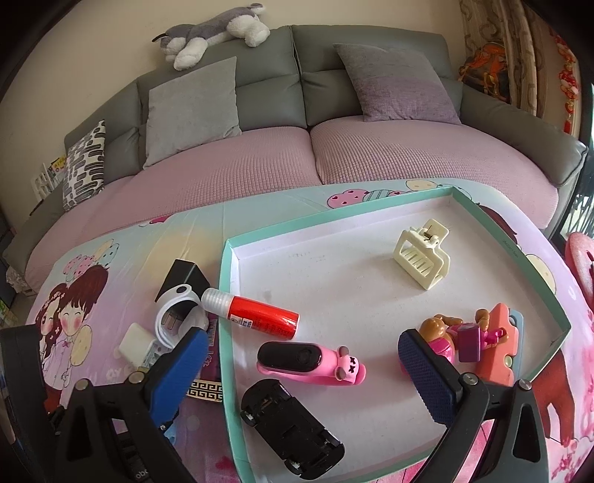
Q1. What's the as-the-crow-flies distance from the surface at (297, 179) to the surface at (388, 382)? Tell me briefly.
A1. About 376 mm apart.

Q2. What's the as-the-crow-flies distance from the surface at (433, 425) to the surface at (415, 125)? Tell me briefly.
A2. About 738 mm apart.

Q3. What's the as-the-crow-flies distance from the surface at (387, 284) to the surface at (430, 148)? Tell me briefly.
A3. About 410 mm apart.

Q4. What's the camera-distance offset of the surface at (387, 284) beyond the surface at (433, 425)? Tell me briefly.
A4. by 87 mm

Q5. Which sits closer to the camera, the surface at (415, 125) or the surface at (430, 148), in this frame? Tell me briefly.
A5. Going with the surface at (430, 148).

